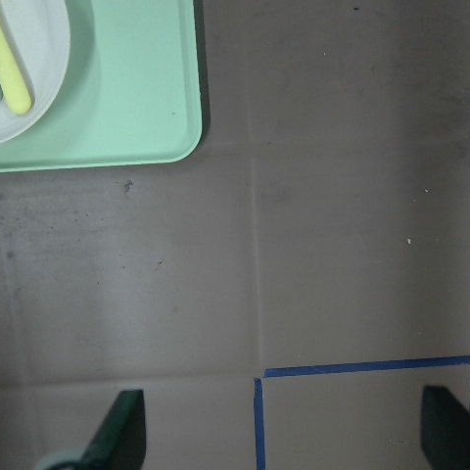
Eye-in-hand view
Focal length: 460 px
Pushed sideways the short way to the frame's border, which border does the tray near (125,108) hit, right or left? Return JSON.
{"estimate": "left"}
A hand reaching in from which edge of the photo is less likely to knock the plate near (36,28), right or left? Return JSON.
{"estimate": "right"}
